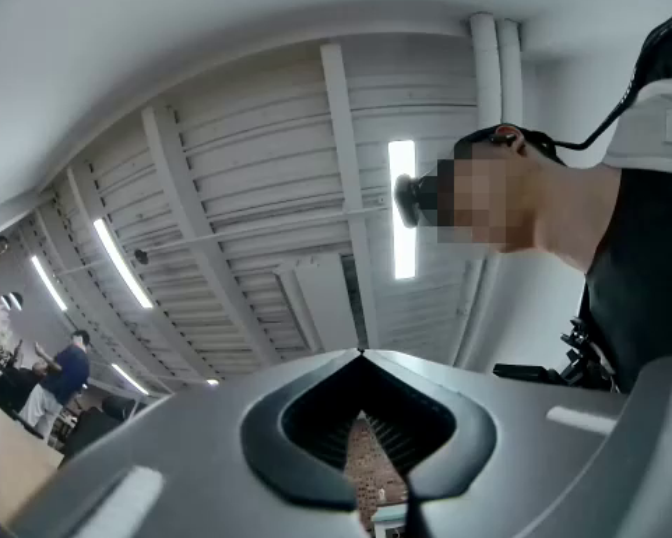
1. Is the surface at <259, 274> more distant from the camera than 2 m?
Yes
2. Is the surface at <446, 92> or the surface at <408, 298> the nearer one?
surface at <446, 92>
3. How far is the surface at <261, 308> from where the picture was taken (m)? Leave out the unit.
2.99
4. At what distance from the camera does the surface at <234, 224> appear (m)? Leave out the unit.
2.27
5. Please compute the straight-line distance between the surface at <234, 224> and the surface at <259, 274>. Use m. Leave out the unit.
0.71
